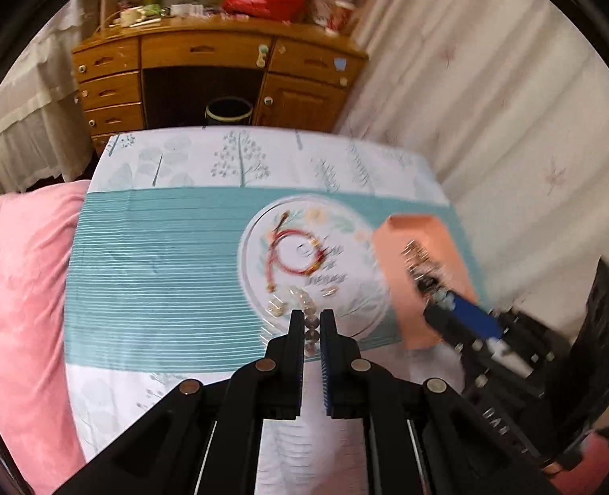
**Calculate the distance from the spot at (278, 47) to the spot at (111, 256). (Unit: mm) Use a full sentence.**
Measured point to point, the spot at (278, 47) and the spot at (111, 256) are 831 millimetres apart.

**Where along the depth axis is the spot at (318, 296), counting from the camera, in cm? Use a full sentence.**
The estimated depth of the spot at (318, 296) from the camera is 28 centimetres.

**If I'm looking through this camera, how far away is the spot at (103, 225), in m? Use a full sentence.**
The spot at (103, 225) sits 0.23 metres from the camera.

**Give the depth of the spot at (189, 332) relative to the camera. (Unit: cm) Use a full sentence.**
The distance between the lens and the spot at (189, 332) is 22 centimetres.

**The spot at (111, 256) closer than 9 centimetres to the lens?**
No.

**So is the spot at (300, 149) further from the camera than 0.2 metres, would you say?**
Yes.

